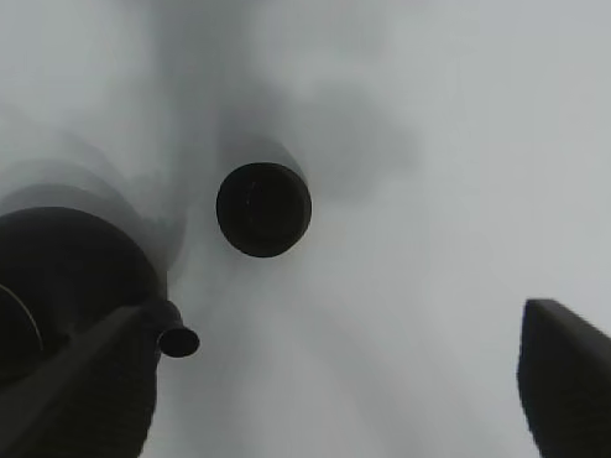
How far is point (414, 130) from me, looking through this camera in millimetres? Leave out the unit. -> 316
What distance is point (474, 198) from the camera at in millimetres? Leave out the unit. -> 313
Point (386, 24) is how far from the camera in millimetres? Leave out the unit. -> 311
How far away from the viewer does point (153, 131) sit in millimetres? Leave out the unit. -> 357
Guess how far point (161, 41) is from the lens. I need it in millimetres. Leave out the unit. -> 343
